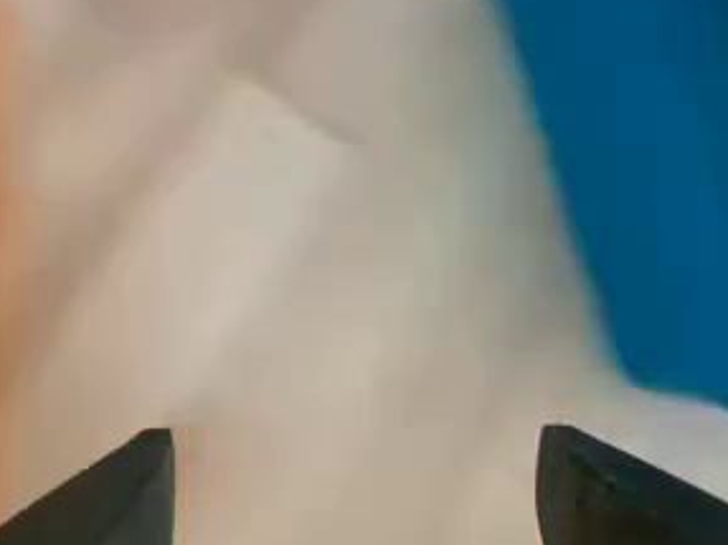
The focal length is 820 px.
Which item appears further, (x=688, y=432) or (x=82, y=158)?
(x=688, y=432)

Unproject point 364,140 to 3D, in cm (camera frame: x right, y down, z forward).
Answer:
(-0.1, -4.3, 27.1)

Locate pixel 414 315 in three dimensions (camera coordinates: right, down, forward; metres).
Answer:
(0.016, 0.014, 0.268)

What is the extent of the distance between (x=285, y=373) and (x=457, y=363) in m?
0.058

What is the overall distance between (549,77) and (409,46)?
0.155ft

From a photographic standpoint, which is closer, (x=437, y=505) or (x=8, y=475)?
(x=8, y=475)

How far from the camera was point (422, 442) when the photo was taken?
26.2 centimetres

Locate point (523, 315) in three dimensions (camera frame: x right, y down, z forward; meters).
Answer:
(0.053, 0.015, 0.282)

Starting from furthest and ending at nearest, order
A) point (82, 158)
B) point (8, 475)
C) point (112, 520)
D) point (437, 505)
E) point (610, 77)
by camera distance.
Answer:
point (610, 77) > point (437, 505) > point (82, 158) > point (8, 475) > point (112, 520)

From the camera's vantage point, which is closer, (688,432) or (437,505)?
(437,505)

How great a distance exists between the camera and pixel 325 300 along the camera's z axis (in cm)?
25.8

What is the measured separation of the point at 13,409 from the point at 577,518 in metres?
0.177

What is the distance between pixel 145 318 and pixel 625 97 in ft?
0.568

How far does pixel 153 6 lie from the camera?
9.97 inches

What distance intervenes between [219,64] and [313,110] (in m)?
0.033

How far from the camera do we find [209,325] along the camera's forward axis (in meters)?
0.244

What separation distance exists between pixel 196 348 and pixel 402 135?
0.323 feet

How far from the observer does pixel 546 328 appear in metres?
0.284

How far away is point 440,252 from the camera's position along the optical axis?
27.5 centimetres

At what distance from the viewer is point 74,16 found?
0.244 metres

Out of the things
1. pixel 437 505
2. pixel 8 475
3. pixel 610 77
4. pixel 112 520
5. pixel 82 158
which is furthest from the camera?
pixel 610 77

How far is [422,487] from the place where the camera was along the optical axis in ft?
0.852

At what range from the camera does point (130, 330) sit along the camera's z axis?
23.5 cm
